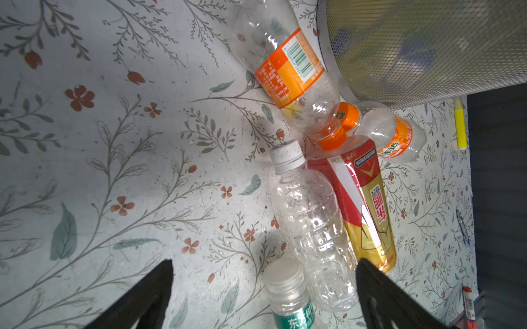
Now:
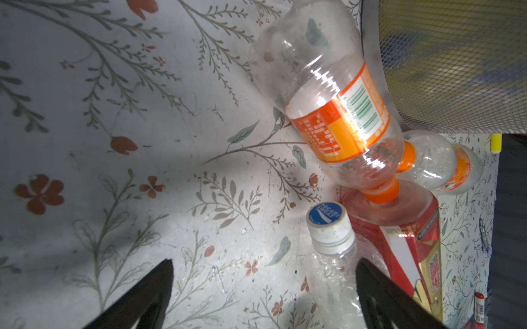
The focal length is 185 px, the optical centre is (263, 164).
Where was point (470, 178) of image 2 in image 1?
[414, 143]
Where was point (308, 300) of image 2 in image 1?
[278, 237]
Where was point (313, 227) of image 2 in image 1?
[272, 151]
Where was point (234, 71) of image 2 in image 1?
[216, 43]
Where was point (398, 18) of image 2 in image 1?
[338, 17]
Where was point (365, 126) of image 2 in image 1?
[302, 71]
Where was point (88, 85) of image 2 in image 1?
[117, 36]
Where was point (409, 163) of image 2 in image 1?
[353, 122]
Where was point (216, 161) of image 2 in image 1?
[200, 102]
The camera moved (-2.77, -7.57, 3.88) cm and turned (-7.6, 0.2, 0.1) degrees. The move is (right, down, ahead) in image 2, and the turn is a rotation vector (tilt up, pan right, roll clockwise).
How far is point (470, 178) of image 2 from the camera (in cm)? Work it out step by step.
Same point in image 1: (414, 143)
Lens distortion: small
Without the rotation = (414, 143) rotated by (7.6, -0.2, -0.1) degrees = (417, 117)
Shift in y = 117 − 178 = -61 px
Pixels from centre = 117 − 164 = -47 px
Depth = (focal length × move down − pixels from centre × move ahead) / shift = (185 × (-7.57) − (-47) × 3.88) / (-61) = (-1400.45 − (-182.36)) / (-61) = -1218.09 / (-61) = 20.0 cm
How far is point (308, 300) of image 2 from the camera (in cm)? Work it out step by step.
Same point in image 1: (278, 237)
Lens distortion: small, but non-square pixels can throw off triangulation
Estimated depth ≈ 18.1 cm
